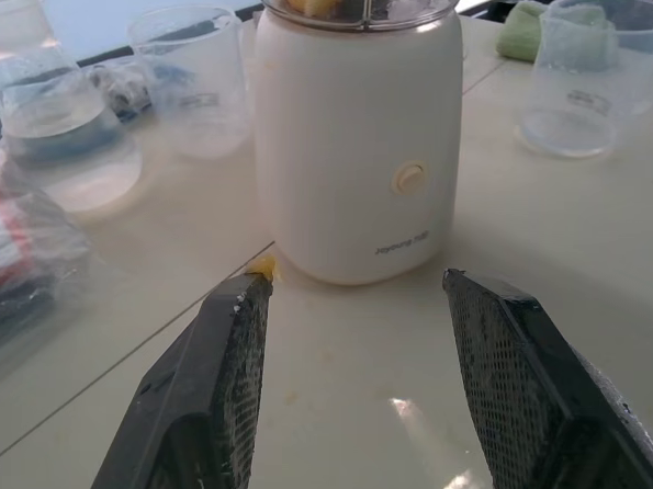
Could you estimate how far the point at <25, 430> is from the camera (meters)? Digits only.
0.228
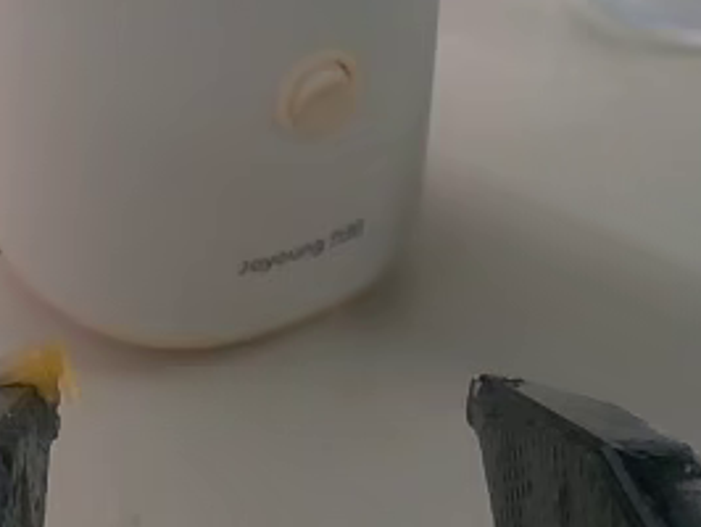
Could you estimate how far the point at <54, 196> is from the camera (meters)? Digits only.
0.264
